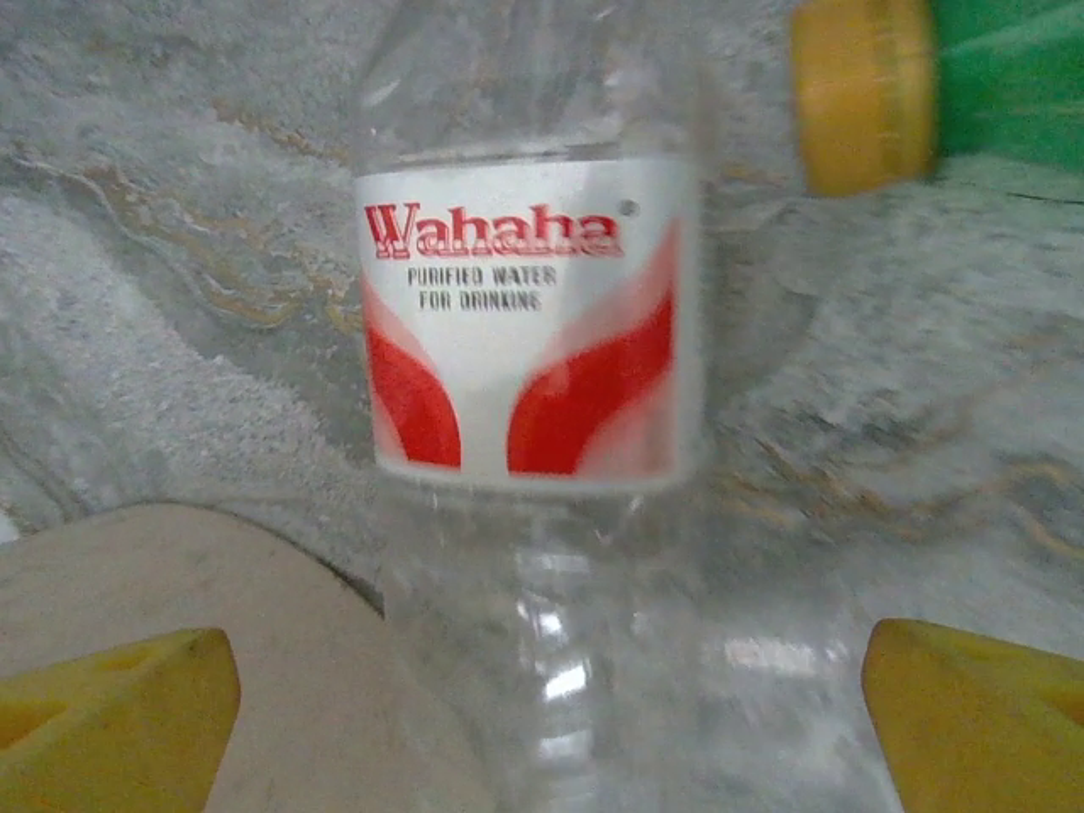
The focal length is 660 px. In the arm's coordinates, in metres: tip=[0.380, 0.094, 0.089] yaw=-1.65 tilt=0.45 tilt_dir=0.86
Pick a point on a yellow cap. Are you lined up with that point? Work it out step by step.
Yellow cap: pixel (881, 94)
Where the gripper would land: (658, 500)
Offset right in the image ≈ 0.040 m
Offset up in the image ≈ 0.077 m
Image right, in the arm's axes = (cos(yaw), sin(yaw)) = (cos(-1.65), sin(-1.65)) = (-0.079, -0.997)
Image up, in the arm's axes = (-sin(yaw), cos(yaw)) = (0.997, -0.079)
Move = offset right × image right + offset up × image up = 0.040 × (-0.079, -0.997) + 0.077 × (0.997, -0.079) = (0.074, -0.046) m
Target = tip + move = (0.380, 0.094) + (0.074, -0.046) = (0.454, 0.048) m
Distance to move = √(0.074² + (-0.046)²) = 0.087 m
Lined up (within 0.02 m)? 0.087 ≥ 0.02, so no
